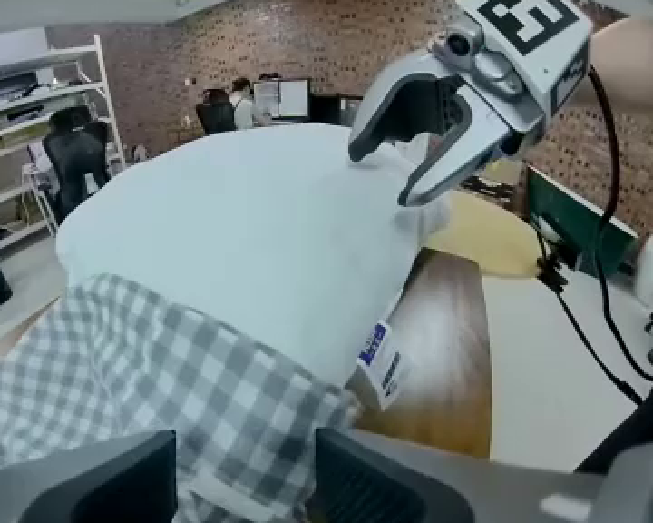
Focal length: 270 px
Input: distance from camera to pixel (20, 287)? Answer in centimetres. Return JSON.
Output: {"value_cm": 116.3}
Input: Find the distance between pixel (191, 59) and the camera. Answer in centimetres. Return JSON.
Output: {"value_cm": 314.4}
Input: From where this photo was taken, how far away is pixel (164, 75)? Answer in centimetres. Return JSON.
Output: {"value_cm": 334.8}
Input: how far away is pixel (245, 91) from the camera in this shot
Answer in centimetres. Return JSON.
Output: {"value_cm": 251.9}
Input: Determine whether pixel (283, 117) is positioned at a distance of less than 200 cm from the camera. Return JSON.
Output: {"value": false}
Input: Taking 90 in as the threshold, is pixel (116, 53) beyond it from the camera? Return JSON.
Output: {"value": true}
